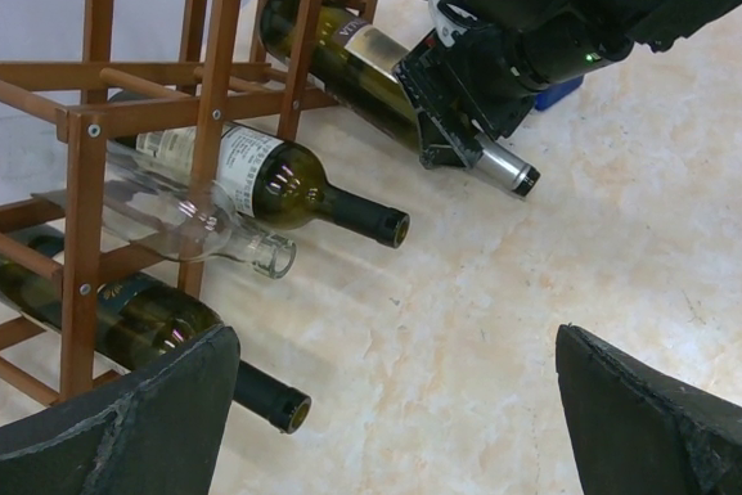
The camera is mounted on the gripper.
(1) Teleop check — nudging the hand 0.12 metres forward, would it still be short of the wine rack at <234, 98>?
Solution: yes
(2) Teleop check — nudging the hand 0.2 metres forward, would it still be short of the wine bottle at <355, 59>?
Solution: yes
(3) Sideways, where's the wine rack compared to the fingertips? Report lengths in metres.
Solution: 0.124 left
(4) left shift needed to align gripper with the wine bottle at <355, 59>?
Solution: yes
